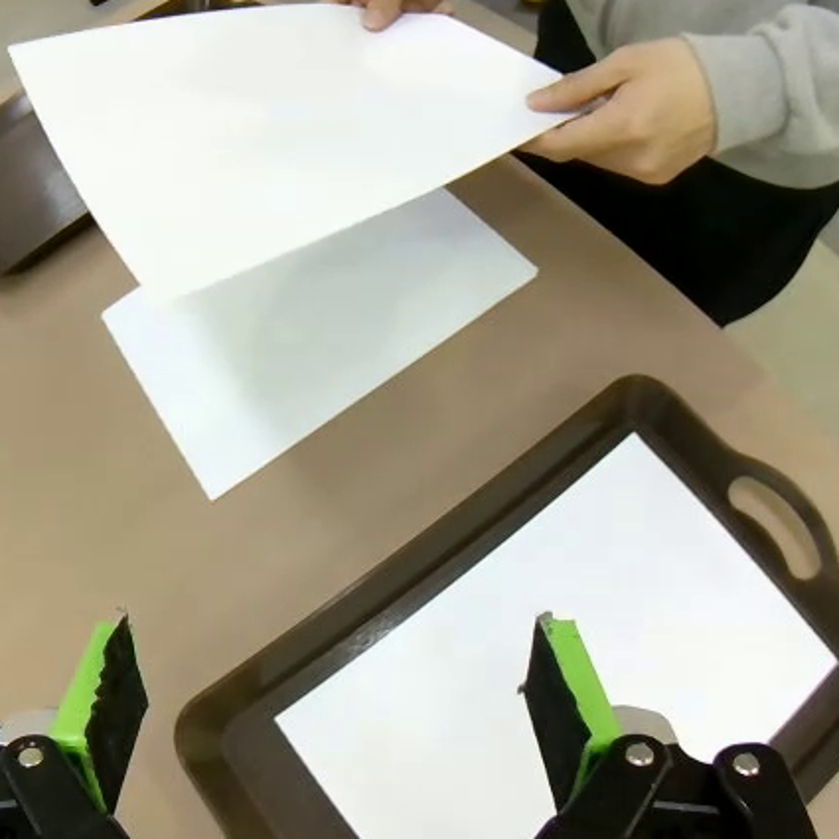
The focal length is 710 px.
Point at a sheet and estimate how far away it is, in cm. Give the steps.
Position in the image: (245, 364)
Opposite edges: (154, 408), (461, 203)
Apparent size = sqrt((461 - 154)^2 + (408 - 203)^2) = 369 px
True size: about 29.7 cm
Depth = focal length * true size / apparent size = 710 * 29.7 / 369 = 57.1 cm
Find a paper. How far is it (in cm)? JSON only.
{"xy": [413, 739], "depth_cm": 39.6}
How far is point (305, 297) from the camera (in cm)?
55.2
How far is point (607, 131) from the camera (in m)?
0.356
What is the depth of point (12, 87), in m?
0.796
